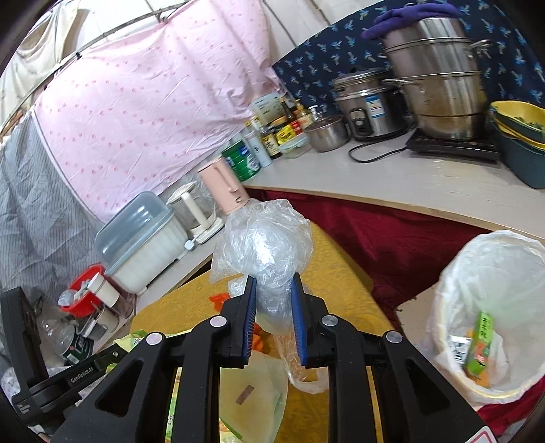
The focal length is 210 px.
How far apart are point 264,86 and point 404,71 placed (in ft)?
3.09

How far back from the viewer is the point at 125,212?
28.26 inches

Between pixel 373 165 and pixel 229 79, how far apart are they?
2.997 feet

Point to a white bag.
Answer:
(491, 306)

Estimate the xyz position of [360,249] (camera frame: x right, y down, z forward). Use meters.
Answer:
(0.337, 0.081, 0.772)

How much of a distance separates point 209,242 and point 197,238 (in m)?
0.07

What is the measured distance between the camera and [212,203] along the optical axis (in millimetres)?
964

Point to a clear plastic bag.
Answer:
(266, 245)

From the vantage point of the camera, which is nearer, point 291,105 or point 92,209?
point 92,209

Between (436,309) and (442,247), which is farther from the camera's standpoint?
(442,247)

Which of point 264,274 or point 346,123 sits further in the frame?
point 346,123

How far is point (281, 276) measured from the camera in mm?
112

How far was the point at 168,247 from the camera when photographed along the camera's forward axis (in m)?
0.77

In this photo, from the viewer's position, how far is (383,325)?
0.802 ft

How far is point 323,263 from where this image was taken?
1.312 feet

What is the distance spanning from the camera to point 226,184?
863 millimetres

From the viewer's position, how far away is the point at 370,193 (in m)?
0.44

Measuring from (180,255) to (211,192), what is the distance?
1.007ft

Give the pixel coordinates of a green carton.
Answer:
(480, 344)

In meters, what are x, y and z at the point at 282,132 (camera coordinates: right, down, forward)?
(0.043, -0.505, 1.017)
